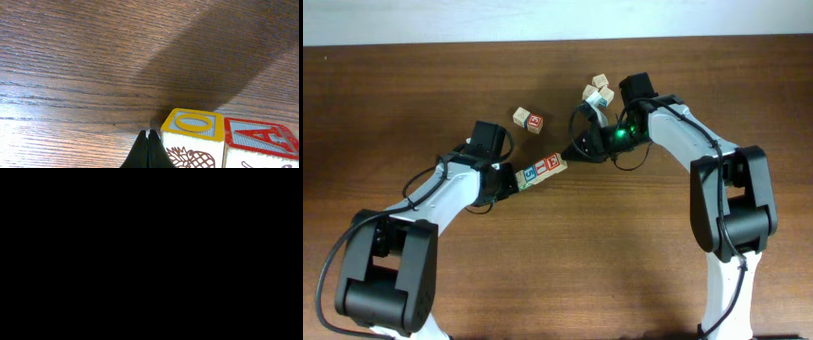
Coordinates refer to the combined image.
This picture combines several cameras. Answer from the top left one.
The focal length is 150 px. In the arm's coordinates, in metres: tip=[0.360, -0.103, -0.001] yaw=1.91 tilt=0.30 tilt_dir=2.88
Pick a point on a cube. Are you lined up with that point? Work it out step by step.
Cube: at (261, 135)
Spot straight below the gripper: (146, 130)
Gap right in the image ≈ 0.054 m
Gap up in the image ≈ 0.012 m, ignoring height (the point only appears below the landing spot because of the viewpoint)
Image right, in the arm's axes = (cos(yaw), sin(yaw)) = (cos(1.91), sin(1.91)) = (-0.333, 0.943)
Image up, in the arm's axes = (-sin(yaw), cos(yaw)) = (-0.943, -0.333)
Move = gap right * image right + gap up * image up = 0.054 * (-0.333, 0.943) + 0.012 * (-0.943, -0.333) = (-0.029, 0.047) m
Target = tip + move = (0.360, -0.103) + (-0.029, 0.047) = (0.331, -0.056) m
Distance to move = sqrt((-0.029)^2 + 0.047^2) = 0.055 m
Lined up (within 0.02 m)? 0.055 >= 0.02, so no
